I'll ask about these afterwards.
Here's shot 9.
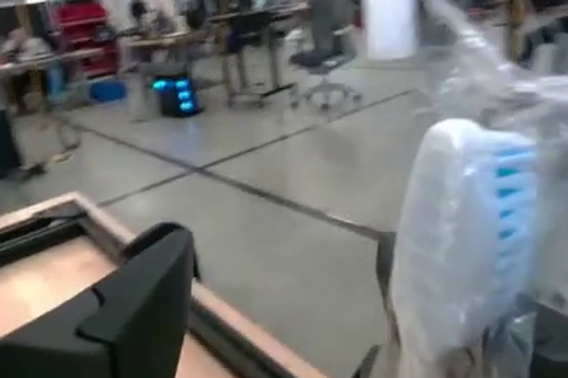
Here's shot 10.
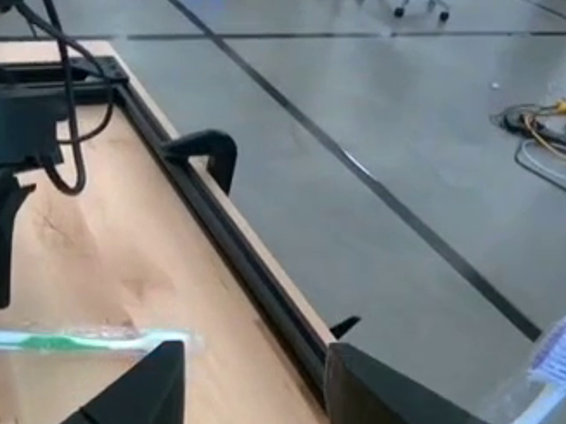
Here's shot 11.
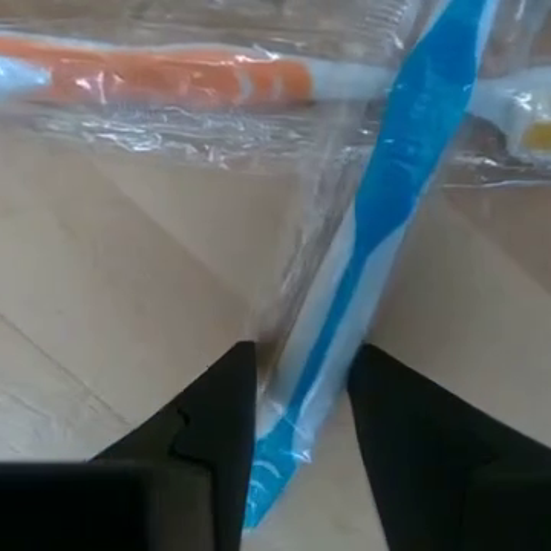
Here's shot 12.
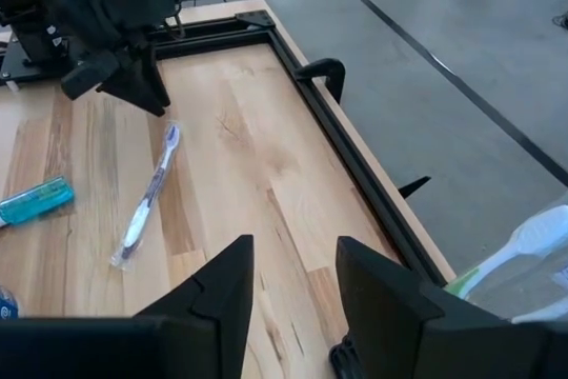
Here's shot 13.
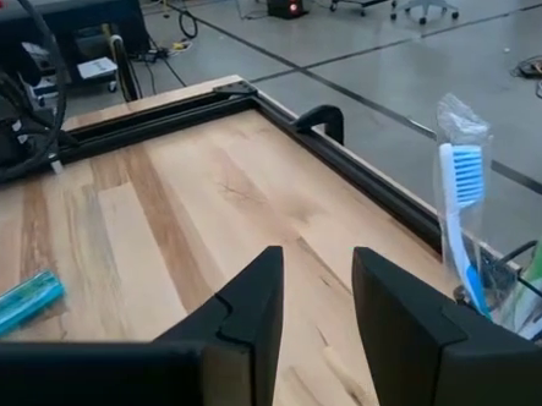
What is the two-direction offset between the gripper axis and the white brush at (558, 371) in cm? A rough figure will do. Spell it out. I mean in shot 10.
right by eleven centimetres and down by four centimetres
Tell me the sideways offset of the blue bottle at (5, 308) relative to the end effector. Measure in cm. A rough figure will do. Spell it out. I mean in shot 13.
left by twenty-five centimetres
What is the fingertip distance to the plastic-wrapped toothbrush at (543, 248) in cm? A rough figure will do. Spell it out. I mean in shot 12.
thirteen centimetres
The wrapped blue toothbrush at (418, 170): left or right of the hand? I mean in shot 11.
right
